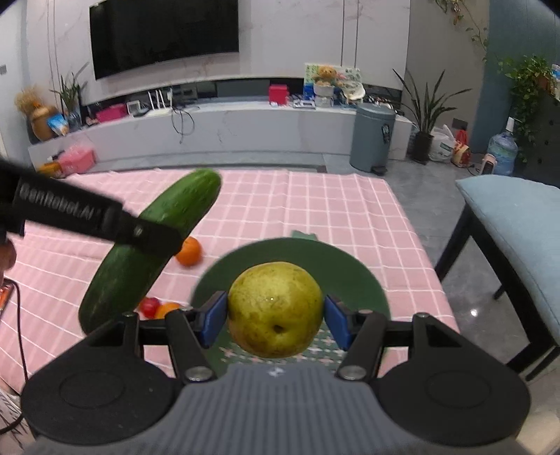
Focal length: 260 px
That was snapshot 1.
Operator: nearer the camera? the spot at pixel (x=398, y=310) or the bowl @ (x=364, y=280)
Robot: Should be the bowl @ (x=364, y=280).
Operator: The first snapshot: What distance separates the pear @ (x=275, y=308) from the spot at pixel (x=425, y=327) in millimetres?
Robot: My estimate is 67 millimeters.
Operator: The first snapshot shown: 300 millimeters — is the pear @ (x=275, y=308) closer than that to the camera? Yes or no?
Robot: yes
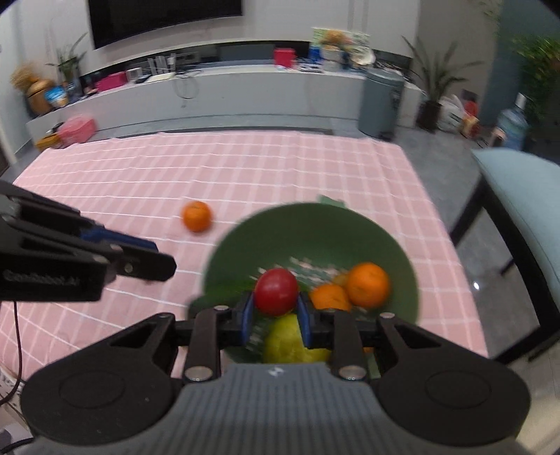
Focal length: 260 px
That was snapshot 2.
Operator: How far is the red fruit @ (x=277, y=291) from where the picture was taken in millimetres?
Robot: The depth is 139 millimeters.
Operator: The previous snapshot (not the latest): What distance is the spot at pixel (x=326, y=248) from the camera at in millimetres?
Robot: Around 304 millimeters.
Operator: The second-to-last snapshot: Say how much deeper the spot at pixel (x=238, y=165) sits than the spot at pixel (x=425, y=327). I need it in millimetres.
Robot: The spot at pixel (x=238, y=165) is 1526 millimeters farther back.
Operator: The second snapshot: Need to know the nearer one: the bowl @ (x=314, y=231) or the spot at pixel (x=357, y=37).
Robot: The bowl @ (x=314, y=231) is nearer.
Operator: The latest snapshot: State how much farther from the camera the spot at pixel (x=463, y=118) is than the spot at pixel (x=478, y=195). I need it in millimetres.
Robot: by 1038 millimeters
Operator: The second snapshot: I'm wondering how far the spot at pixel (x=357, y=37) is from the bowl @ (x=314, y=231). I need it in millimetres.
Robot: My estimate is 1767 millimeters.
